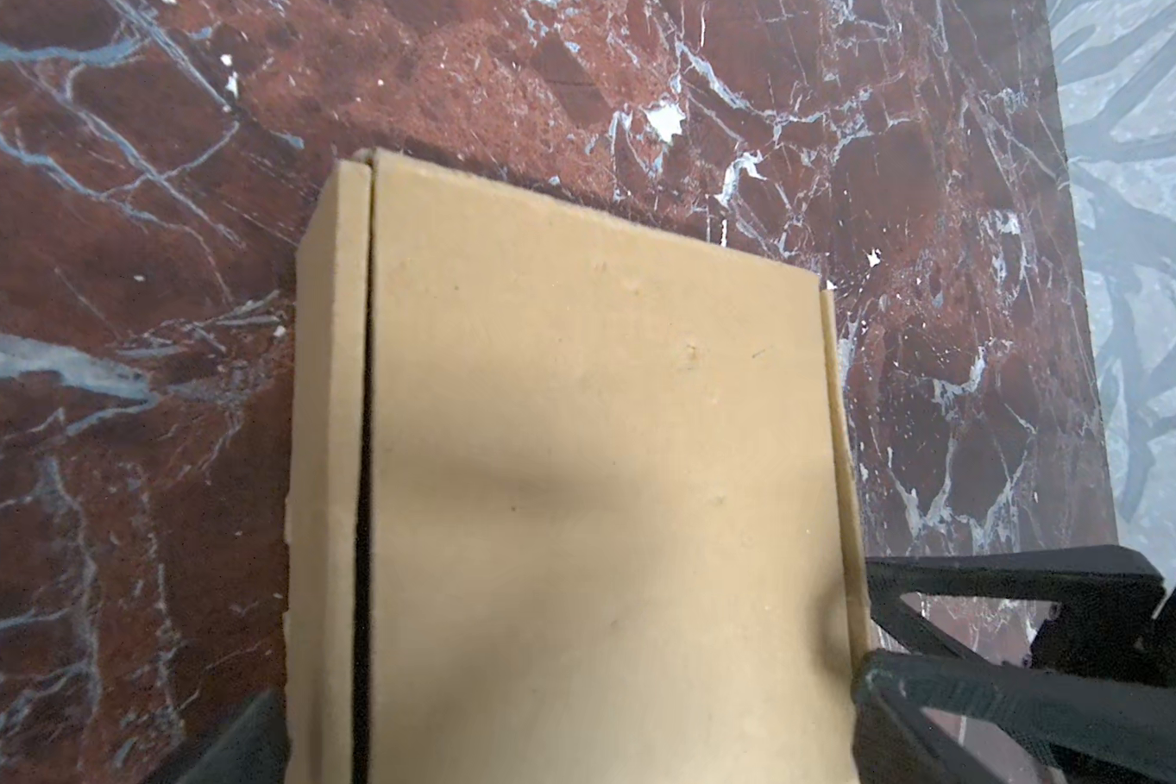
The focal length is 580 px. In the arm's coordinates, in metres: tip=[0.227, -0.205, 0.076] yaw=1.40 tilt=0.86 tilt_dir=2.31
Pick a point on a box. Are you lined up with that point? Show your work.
Box: at (582, 631)
Going straight down, the gripper lands at: (511, 698)
Gap right in the image ~ 0.017 m
Gap up in the image ~ 0.009 m
Image right, in the arm's axes = (cos(yaw), sin(yaw)) = (cos(1.40), sin(1.40)) = (0.170, 0.985)
Image up, in the arm's axes = (-sin(yaw), cos(yaw)) = (-0.985, 0.170)
Move = gap right * image right + gap up * image up = 0.017 * (0.170, 0.985) + 0.009 * (-0.985, 0.170) = (-0.006, 0.018) m
Target = tip + move = (0.227, -0.205) + (-0.006, 0.018) = (0.221, -0.187) m
Length of the move = sqrt((-0.006)**2 + 0.018**2) = 0.019 m
Lined up (within 0.02 m)? 0.019 < 0.02, so yes
